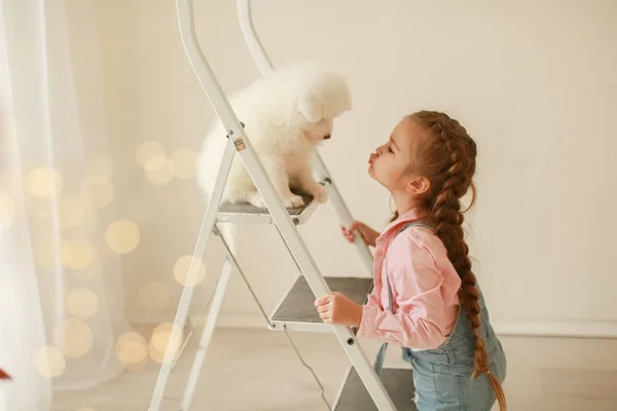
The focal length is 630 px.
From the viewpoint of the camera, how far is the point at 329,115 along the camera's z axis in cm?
116

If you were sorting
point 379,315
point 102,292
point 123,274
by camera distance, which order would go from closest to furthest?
point 379,315, point 102,292, point 123,274

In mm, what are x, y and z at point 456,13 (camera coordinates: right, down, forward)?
(430, -558, 1820)

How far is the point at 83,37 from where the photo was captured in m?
1.81

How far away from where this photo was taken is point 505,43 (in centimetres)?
183

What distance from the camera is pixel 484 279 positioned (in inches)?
79.7

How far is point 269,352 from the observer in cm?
202

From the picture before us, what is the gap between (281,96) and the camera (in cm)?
116

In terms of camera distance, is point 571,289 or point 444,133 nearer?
point 444,133

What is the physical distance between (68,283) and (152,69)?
71cm

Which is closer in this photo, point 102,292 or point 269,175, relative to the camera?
point 269,175

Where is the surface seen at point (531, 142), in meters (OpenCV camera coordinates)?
(0.67, -0.19, 1.89)

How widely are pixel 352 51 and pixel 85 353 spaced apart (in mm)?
1189

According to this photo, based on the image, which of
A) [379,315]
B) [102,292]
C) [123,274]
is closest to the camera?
[379,315]

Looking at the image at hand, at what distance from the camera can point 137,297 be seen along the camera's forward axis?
2.21 meters

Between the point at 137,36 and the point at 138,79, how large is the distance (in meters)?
0.13

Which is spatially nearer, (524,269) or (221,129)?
(221,129)

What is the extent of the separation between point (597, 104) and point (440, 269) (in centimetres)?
108

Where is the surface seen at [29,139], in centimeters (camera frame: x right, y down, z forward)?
(-69, -16, 154)

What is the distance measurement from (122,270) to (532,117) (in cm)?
143

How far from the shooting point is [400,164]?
1143mm

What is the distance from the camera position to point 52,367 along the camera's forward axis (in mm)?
1758

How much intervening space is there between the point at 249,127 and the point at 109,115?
1017mm
